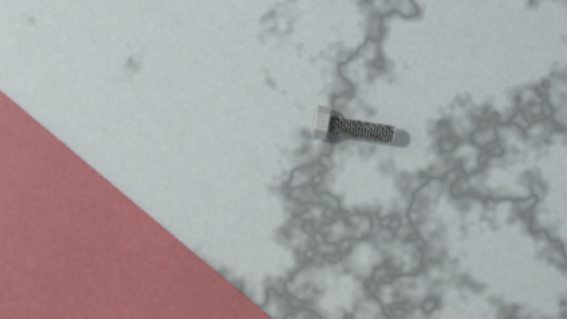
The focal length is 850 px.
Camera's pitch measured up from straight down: 2 deg
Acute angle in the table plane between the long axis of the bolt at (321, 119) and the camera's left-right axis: 9 deg
